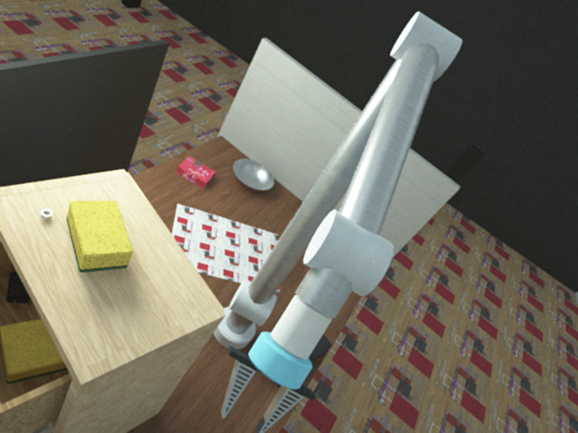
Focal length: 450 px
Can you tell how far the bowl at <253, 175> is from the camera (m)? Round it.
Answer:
Roughly 1.4 meters from the viewpoint.
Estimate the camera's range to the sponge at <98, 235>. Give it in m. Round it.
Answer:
It's 0.6 meters away.
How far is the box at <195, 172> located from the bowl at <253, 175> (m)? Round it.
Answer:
It's about 0.2 meters.
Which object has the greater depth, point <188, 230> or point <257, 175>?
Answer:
That would be point <257, 175>.
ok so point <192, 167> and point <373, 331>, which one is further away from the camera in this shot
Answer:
Looks like point <373, 331>.
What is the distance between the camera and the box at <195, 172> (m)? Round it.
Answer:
Roughly 1.3 meters.
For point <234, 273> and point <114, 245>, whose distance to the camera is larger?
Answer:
Looks like point <234, 273>.
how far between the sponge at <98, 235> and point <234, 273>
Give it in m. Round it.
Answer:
It's about 0.6 meters.
